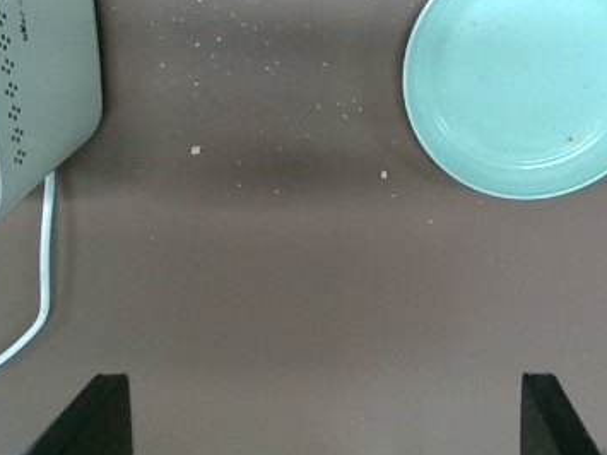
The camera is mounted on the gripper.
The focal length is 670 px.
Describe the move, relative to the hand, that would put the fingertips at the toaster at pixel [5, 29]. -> 185 millimetres to the left, 103 millimetres up and 198 millimetres forward, relative to the hand.
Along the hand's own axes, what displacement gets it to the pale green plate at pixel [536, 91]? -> The TCP reaches the pale green plate at pixel [536, 91] after a tool-frame translation of 139 millimetres to the right, 67 millimetres up and 358 millimetres forward.
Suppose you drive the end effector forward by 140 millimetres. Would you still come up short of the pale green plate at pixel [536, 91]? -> Yes
